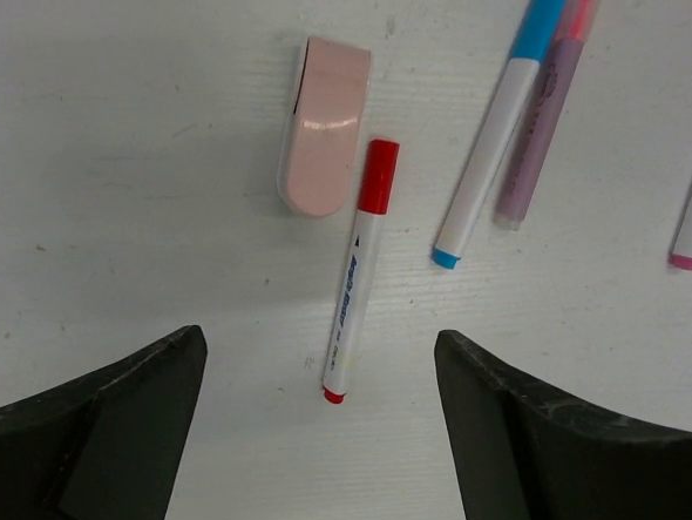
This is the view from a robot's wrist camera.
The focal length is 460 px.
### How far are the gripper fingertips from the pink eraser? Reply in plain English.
Something like 7.3 centimetres.

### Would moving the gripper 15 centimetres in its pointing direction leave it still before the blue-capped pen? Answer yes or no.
no

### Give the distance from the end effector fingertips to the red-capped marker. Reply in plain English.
Around 6.3 centimetres, I'd say.

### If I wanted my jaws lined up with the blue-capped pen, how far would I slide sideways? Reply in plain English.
From here, 7.4 centimetres right.

